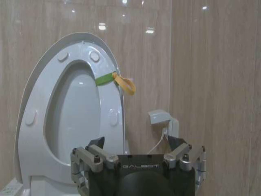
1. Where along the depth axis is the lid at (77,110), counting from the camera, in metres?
0.538 metres
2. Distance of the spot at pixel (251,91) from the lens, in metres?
0.318 metres
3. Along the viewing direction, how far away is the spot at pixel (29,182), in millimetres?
428 millimetres
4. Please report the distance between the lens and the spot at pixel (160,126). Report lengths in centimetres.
80.3 centimetres
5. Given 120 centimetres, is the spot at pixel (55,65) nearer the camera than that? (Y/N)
Y
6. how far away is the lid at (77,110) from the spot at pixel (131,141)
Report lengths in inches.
14.8 inches
